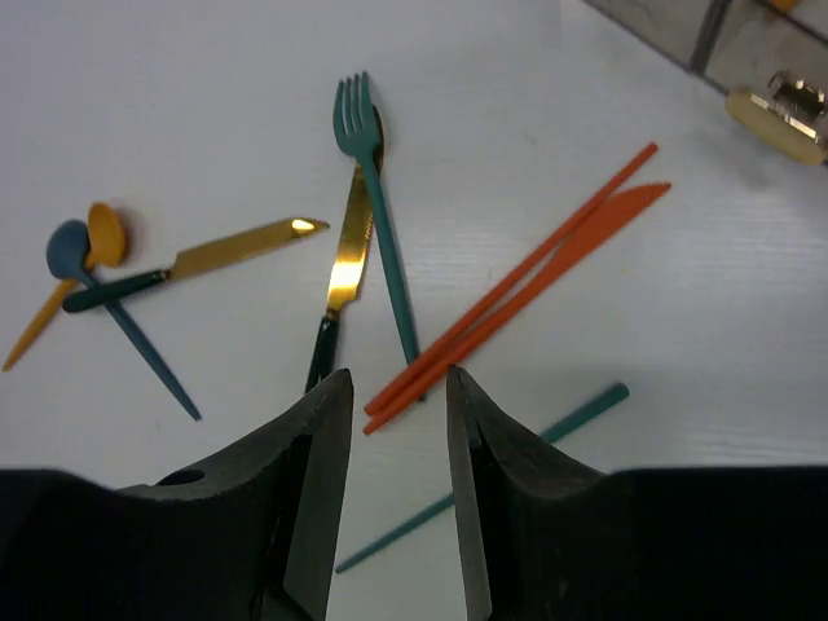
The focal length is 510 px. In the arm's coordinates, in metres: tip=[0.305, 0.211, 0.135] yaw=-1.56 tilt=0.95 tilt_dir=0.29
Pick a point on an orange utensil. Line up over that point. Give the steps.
Orange utensil: pixel (432, 355)
Spot straight below the gripper: (489, 357)
Offset right in the picture ≈ -0.028 m
Offset up in the picture ≈ 0.001 m
Picture right, in the arm's axes = (cos(yaw), sin(yaw)) = (cos(-1.56), sin(-1.56)) = (0.011, -1.000)
Picture up, in the arm's axes = (-sin(yaw), cos(yaw)) = (1.000, 0.011)
Move = offset right × picture right + offset up × picture up = -0.028 × (0.011, -1.000) + 0.001 × (1.000, 0.011) = (0.001, 0.028) m
New position = tip + move = (0.305, 0.211) + (0.001, 0.028) = (0.306, 0.239) m
Length of the move = √(0.001² + 0.028²) = 0.028 m
Already lined up (within 0.02 m)? 0.028 ≥ 0.02, so no
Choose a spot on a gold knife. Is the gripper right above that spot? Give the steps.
Gold knife: pixel (234, 249)
Spot straight below the gripper: (489, 357)
Offset right in the picture ≈ -0.151 m
Offset up in the picture ≈ 0.063 m
Picture right, in the arm's axes = (cos(yaw), sin(yaw)) = (cos(-1.56), sin(-1.56)) = (0.011, -1.000)
Picture up, in the arm's axes = (-sin(yaw), cos(yaw)) = (1.000, 0.011)
Move = offset right × picture right + offset up × picture up = -0.151 × (0.011, -1.000) + 0.063 × (1.000, 0.011) = (0.061, 0.152) m
New position = tip + move = (0.305, 0.211) + (0.061, 0.152) = (0.366, 0.363) m
Length of the move = √(0.061² + 0.152²) = 0.164 m
Lined up (within 0.02 m)? 0.164 ≥ 0.02, so no
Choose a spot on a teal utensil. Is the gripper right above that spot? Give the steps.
Teal utensil: pixel (67, 249)
Spot straight below the gripper: (489, 357)
Offset right in the picture ≈ -0.280 m
Offset up in the picture ≈ 0.069 m
Picture right, in the arm's axes = (cos(yaw), sin(yaw)) = (cos(-1.56), sin(-1.56)) = (0.011, -1.000)
Picture up, in the arm's axes = (-sin(yaw), cos(yaw)) = (1.000, 0.011)
Move = offset right × picture right + offset up × picture up = -0.280 × (0.011, -1.000) + 0.069 × (1.000, 0.011) = (0.066, 0.281) m
New position = tip + move = (0.305, 0.211) + (0.066, 0.281) = (0.371, 0.492) m
Length of the move = √(0.066² + 0.281²) = 0.289 m
Lined up (within 0.02 m)? 0.289 ≥ 0.02, so no
